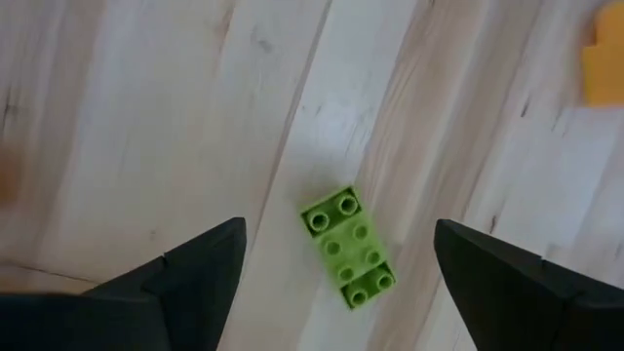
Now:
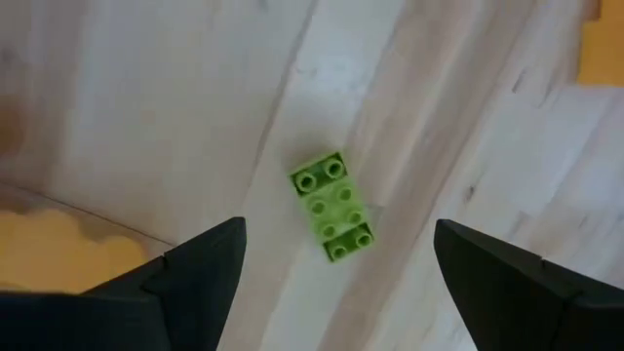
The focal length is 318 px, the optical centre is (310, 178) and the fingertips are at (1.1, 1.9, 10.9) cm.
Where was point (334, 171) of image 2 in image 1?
[348, 207]
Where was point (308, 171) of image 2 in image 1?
[320, 208]
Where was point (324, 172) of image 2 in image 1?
[336, 208]
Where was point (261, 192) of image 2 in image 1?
[269, 235]
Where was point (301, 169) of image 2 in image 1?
[313, 206]
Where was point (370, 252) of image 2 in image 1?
[393, 295]
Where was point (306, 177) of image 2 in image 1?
[318, 215]
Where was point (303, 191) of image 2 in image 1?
[316, 231]
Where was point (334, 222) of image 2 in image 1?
[352, 263]
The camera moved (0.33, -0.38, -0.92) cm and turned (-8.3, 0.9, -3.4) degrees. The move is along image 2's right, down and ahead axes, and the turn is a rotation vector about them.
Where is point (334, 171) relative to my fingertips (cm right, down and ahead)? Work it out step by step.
In image 1: (348, 207)
Lens distortion: small
Without the rotation = (348, 207) rotated by (8.3, -0.9, 3.4) degrees = (342, 163)
Shift in x = 342 - 334 = 8 px, too small to triangulate
Estimated depth ≈ 16.7 cm
Right of the camera = (x - centre x) × depth / focal length = (334 - 310) × 16.7 / 318 = 1.3 cm
Down from the camera = (y - centre y) × depth / focal length = (171 - 178) × 16.7 / 318 = -0.4 cm
From the fingertips = (right, down, depth) - fingertips = (1.3, -0.4, 16.7) - (1.1, 1.9, 10.9) = (0.2, -2.3, 5.8) cm
Between the fingers? no
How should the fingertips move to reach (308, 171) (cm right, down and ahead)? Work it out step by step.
In image 1: (320, 208)
Lens distortion: small
Without the rotation = (320, 208) rotated by (8.3, -0.9, 3.4) degrees = (315, 162)
Shift in y = 162 - 171 = -9 px, too small to triangulate
Estimated depth ≈ 16.5 cm
Right of the camera = (x - centre x) × depth / focal length = (308 - 310) × 16.5 / 318 = -0.1 cm
Down from the camera = (y - centre y) × depth / focal length = (171 - 178) × 16.5 / 318 = -0.4 cm
From the fingertips = (right, down, depth) - fingertips = (-0.1, -0.4, 16.5) - (1.1, 1.9, 10.9) = (-1.2, -2.3, 5.6) cm
Between the fingers? no
